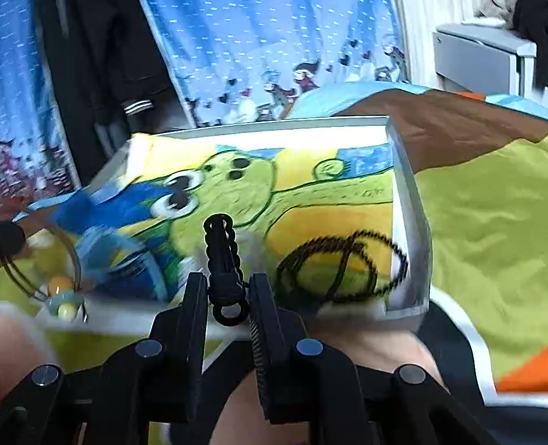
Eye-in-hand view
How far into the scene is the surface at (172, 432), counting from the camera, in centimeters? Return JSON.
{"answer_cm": 20.0}
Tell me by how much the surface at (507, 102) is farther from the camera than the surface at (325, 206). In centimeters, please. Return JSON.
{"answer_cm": 11.7}
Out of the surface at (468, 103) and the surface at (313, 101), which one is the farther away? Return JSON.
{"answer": "surface at (313, 101)"}
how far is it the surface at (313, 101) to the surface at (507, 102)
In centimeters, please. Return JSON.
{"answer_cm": 33.6}
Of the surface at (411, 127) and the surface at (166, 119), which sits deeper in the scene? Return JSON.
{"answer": "surface at (166, 119)"}
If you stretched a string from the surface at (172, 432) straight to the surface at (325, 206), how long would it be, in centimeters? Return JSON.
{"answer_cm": 23.3}
